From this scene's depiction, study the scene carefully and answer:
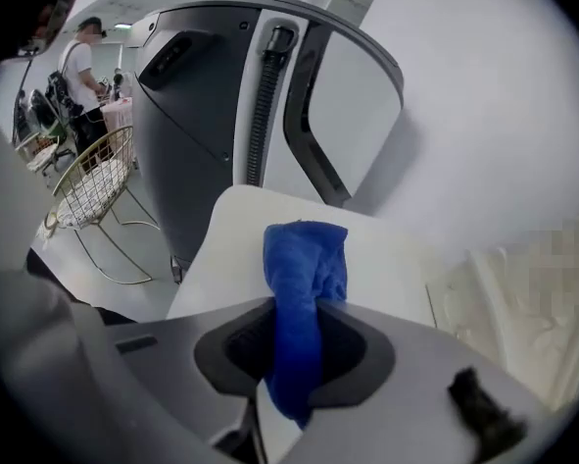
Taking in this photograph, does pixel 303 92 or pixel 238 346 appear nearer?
pixel 238 346

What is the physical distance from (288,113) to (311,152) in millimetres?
88

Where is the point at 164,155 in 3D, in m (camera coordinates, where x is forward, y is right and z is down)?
(0.254, -0.286, -0.169)

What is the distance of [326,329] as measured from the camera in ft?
0.28

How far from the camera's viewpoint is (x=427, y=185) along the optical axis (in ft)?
0.95

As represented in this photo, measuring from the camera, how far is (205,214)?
374mm

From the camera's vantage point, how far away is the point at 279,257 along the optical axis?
0.11 metres

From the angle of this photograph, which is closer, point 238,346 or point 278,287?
point 238,346

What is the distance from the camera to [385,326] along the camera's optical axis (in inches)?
2.40

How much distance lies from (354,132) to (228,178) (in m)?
0.28

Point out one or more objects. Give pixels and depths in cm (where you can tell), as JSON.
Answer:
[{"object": "tabletop", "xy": [382, 264]}, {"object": "person", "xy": [81, 74]}, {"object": "cloth", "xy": [305, 268], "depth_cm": 10.6}]

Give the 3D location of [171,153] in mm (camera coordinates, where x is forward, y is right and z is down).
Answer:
(253, -260, -169)

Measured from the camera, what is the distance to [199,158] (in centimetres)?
26.5

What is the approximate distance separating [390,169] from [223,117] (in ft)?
1.68

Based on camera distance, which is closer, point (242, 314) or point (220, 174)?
point (242, 314)

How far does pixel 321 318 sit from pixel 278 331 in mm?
30

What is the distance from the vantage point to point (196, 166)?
0.28 metres

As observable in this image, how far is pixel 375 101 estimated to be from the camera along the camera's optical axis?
0.669 ft
